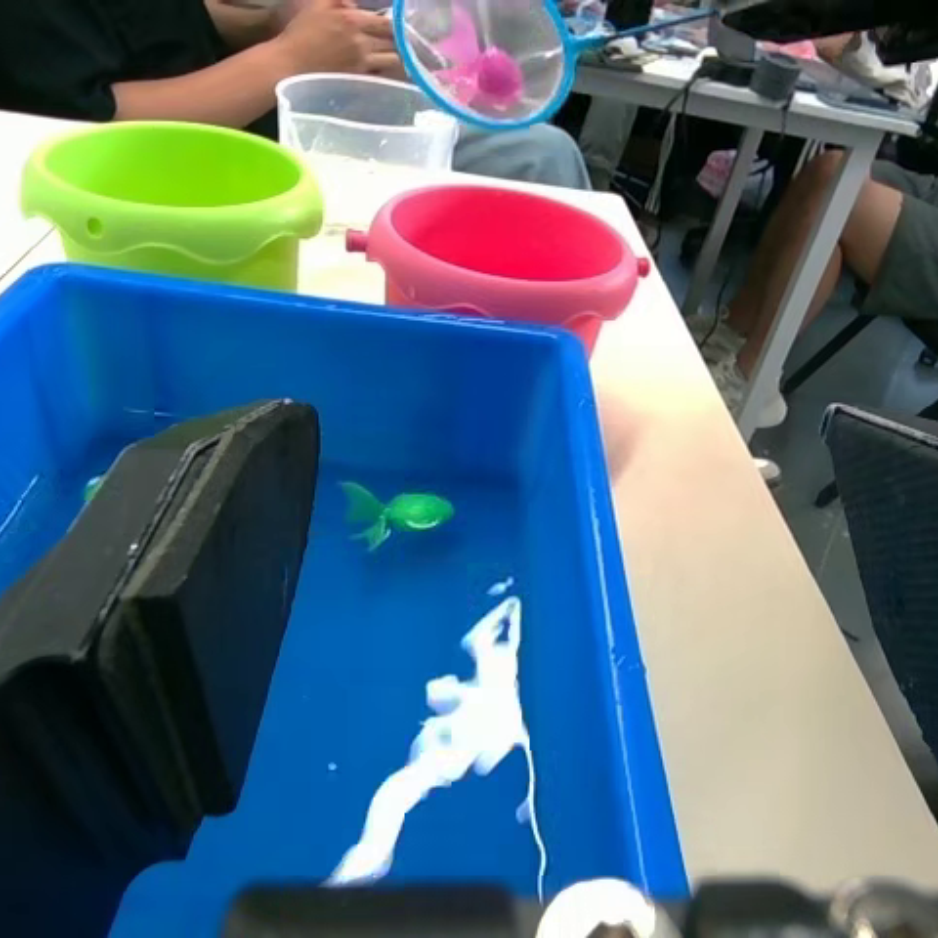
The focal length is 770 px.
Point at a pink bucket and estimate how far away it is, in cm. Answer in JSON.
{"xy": [487, 253], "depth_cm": 38.6}
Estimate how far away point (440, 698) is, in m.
0.227
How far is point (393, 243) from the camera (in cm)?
30.3
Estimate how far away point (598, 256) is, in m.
0.359
